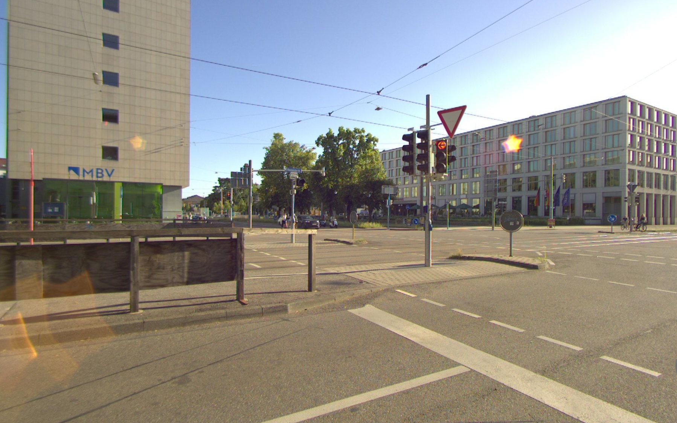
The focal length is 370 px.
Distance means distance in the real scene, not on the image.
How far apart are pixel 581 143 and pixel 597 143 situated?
3.03 m

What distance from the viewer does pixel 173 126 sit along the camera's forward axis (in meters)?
36.7

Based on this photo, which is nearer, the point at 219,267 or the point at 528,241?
the point at 219,267

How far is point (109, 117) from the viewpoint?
3896 centimetres

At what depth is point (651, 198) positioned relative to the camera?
7698 cm

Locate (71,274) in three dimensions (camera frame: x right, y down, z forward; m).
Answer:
(-3.32, 0.75, 4.56)

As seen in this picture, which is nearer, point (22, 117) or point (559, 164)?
point (22, 117)

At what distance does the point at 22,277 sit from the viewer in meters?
4.27

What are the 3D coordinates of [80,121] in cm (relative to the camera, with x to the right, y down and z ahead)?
(-2299, -770, 3271)

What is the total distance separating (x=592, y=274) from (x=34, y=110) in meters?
40.0

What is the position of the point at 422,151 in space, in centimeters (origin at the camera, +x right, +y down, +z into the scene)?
(212, -145, 939)

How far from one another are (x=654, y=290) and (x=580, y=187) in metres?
79.8

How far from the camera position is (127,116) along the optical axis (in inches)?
1362

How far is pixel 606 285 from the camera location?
766 centimetres

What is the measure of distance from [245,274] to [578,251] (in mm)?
12130

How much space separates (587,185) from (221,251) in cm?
8497

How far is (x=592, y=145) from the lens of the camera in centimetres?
7346

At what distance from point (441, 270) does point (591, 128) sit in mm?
81605

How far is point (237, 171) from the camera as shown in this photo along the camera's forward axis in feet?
109

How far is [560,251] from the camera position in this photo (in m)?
13.6

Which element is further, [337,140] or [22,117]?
[337,140]

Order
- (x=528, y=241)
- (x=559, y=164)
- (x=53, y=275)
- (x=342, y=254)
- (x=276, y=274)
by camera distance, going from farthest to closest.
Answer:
(x=559, y=164) → (x=528, y=241) → (x=342, y=254) → (x=276, y=274) → (x=53, y=275)

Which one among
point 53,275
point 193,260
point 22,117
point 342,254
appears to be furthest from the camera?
point 22,117
